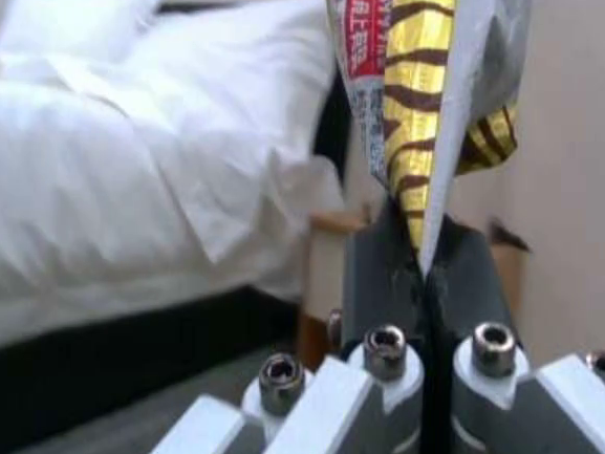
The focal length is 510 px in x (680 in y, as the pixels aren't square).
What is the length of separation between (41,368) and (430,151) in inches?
30.03

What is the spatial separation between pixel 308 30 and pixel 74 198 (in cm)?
78.3

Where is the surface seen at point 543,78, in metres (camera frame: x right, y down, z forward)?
(0.571, -0.265, 1.143)

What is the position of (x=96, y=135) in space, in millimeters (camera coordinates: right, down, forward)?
(-292, -99, 772)

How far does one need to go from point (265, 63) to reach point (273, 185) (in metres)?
0.441

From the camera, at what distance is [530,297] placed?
1.155m

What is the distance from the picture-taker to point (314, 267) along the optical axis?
1097 millimetres

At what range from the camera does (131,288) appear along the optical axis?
805 mm

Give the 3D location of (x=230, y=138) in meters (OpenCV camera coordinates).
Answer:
(-0.118, -0.113, 0.885)

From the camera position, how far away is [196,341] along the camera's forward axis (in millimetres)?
992

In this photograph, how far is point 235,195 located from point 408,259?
2.539 ft

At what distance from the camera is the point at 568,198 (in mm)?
1109

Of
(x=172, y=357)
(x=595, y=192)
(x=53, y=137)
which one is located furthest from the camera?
(x=595, y=192)

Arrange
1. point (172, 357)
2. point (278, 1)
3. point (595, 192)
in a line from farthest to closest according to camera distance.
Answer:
point (278, 1), point (595, 192), point (172, 357)

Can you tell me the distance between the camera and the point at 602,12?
1065 mm

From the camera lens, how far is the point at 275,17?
1.347 m

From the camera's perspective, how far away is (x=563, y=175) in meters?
1.116

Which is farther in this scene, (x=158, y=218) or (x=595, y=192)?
(x=595, y=192)

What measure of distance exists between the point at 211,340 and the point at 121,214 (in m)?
0.319

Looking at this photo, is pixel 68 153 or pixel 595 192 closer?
pixel 68 153

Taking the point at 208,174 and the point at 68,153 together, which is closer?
the point at 68,153

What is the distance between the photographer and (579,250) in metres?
1.093

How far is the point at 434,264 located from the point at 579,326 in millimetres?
1158
